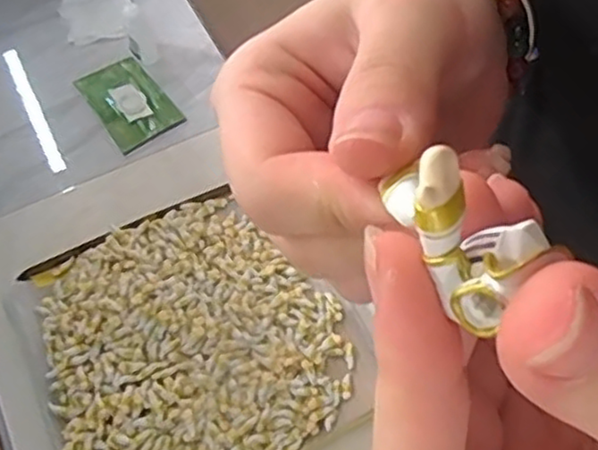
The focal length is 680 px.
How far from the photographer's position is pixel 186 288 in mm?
563

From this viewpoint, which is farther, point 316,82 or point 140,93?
point 140,93

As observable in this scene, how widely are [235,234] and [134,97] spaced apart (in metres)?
0.185

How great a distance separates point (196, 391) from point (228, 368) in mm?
29

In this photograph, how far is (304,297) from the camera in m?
0.572

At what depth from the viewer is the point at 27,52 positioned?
71.6 centimetres

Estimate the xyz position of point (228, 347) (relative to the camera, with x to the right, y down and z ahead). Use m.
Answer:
(-0.054, 0.094, 0.538)

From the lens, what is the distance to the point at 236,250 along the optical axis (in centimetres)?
59.0

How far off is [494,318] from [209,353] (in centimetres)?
45.7

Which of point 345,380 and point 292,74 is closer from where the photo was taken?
point 292,74

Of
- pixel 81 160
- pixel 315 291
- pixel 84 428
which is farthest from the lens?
pixel 81 160

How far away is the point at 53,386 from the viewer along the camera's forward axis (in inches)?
21.18

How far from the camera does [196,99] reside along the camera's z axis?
69.1 cm

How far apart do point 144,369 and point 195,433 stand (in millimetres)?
62

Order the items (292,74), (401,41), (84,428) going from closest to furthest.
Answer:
(401,41), (292,74), (84,428)

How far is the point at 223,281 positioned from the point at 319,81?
0.414 m

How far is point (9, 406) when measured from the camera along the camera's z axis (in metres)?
0.533

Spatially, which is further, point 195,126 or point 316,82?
point 195,126

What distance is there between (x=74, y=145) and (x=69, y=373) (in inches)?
8.95

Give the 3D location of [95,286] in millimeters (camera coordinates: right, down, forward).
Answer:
(-164, 49, 571)

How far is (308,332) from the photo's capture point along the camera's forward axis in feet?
1.825

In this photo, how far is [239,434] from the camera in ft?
1.675

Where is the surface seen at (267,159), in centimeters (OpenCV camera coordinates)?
(-0.6, -1.4, 14.5)
